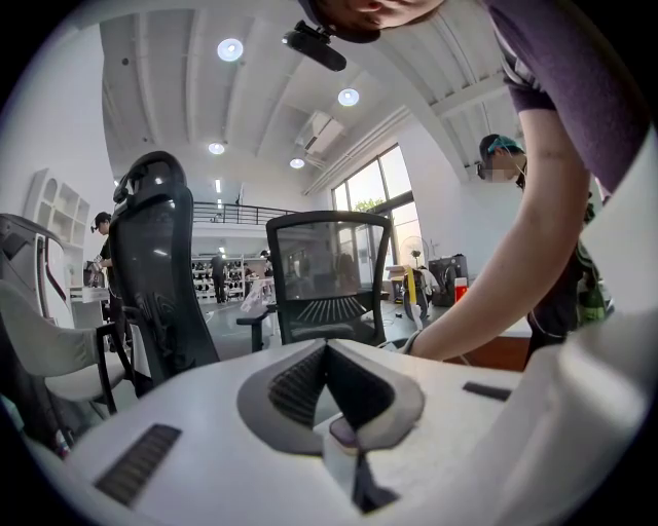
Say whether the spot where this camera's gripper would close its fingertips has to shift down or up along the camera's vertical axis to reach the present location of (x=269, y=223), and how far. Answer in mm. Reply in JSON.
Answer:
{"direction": "up", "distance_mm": 187}

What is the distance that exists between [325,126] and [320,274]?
4.791 m

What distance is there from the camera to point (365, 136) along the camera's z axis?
11.168 ft

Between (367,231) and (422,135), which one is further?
(422,135)

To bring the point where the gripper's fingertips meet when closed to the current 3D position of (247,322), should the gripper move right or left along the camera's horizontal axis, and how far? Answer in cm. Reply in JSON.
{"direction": "left", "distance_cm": 28.9}

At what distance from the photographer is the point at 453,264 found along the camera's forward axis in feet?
7.282

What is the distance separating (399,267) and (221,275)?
4.915m

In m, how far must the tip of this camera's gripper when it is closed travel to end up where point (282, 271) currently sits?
0.482

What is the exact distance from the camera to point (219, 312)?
308.6 cm

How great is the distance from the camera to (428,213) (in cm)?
306.3

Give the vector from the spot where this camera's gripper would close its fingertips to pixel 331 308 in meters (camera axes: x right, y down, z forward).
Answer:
(0.007, 0.135, 0.515)

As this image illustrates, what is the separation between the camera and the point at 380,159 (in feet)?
13.048

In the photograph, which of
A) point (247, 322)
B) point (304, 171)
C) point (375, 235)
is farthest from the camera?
point (304, 171)

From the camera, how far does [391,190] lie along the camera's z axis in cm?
390.2

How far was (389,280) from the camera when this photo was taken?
3.334 m

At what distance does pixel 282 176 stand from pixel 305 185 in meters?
1.040

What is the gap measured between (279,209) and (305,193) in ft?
4.419

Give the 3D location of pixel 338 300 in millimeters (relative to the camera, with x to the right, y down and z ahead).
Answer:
(44, 154, 626)

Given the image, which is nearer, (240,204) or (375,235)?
(375,235)

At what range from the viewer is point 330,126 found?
3.506 metres

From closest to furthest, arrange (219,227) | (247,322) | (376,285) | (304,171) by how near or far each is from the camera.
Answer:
(247,322)
(376,285)
(219,227)
(304,171)

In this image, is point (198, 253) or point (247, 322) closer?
point (247, 322)

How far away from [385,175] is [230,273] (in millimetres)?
5494

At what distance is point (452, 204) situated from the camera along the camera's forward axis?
8.521ft

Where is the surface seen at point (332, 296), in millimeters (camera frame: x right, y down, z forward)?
(19, 135, 622)

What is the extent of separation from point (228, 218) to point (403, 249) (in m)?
5.203

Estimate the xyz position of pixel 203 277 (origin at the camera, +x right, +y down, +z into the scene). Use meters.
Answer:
(-3.794, 0.447, 3.962)
